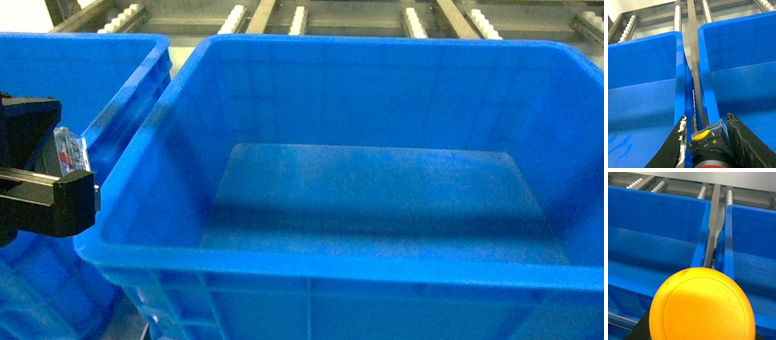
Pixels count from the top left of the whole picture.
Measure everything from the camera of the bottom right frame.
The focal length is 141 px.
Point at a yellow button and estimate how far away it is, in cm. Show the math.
Location: (701, 306)
Endpoints: (651, 303), (750, 303)
Size in the image = 750 - 651 = 99 px
True size ≈ 5.0 cm
Distance from the camera = focal length · true size / size in the image = 141 · 5.0 / 99 = 7.1 cm
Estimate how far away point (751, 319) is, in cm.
6.6
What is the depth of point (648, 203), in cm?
43.7
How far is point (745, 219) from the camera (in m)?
0.40
